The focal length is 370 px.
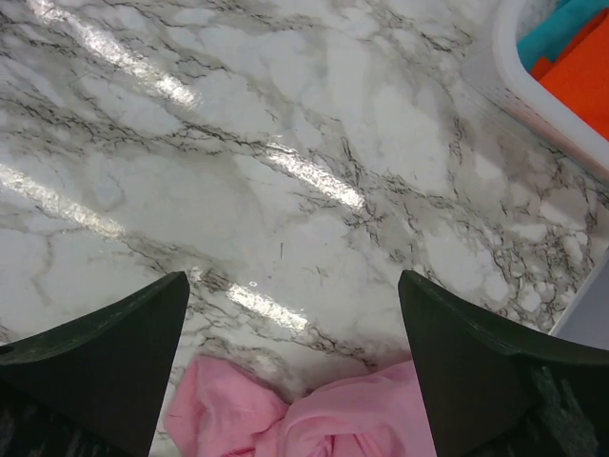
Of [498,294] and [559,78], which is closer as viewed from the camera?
[559,78]

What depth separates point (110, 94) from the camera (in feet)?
0.89

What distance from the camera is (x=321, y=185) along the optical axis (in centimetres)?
31.3

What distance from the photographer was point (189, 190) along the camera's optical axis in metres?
0.29

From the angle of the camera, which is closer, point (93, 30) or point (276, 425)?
point (93, 30)

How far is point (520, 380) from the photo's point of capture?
65 mm

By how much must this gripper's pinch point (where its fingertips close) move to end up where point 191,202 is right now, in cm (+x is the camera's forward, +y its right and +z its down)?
(14.7, -8.6, -4.2)

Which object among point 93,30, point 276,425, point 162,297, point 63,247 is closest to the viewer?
point 162,297

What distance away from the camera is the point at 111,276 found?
0.970ft

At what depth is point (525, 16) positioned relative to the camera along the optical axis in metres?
0.31

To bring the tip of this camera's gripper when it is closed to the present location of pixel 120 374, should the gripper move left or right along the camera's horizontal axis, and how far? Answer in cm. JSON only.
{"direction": "left", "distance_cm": 4.2}

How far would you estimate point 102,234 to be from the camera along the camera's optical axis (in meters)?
0.29

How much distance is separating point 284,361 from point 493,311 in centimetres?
21.0

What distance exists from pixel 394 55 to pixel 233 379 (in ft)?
0.98

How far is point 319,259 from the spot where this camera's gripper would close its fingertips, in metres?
0.18

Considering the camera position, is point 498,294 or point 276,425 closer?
point 276,425

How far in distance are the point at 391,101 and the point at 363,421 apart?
0.26 metres

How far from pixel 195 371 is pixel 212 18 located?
0.927 ft

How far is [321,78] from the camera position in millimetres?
298

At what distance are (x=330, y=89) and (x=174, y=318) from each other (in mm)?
231

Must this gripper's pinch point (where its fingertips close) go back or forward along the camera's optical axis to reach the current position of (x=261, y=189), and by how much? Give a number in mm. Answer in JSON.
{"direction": "forward", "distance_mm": 156}

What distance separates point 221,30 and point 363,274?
0.749 ft

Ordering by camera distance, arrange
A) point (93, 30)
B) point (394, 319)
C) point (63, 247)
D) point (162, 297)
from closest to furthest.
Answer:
point (162, 297) < point (93, 30) < point (63, 247) < point (394, 319)

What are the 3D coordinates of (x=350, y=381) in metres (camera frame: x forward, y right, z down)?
(0.318, 0.037, 0.129)

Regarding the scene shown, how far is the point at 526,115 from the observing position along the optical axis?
11.51 inches

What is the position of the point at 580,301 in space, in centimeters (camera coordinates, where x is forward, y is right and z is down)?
(40.1, 29.7, 7.7)

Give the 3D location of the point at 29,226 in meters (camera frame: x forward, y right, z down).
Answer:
(0.278, -0.209, -0.003)
